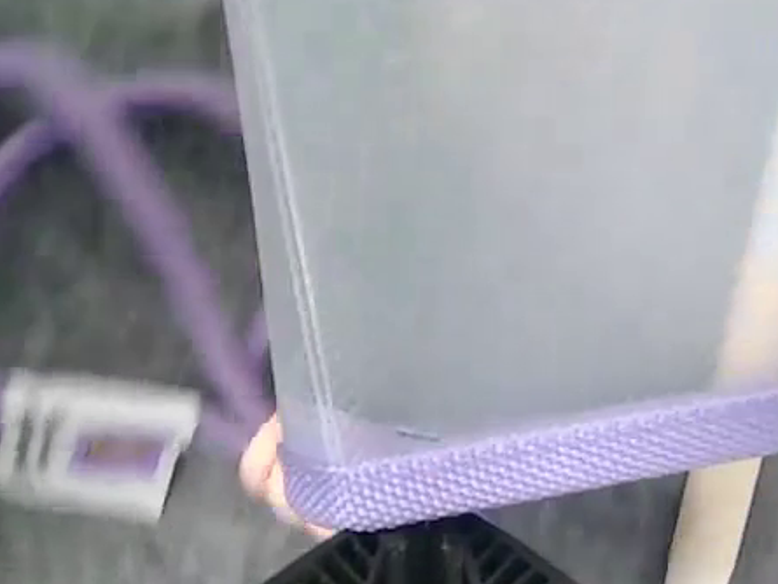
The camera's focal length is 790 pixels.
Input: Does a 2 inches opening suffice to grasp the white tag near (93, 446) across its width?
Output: yep
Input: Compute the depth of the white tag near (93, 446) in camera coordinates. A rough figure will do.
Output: 6 inches
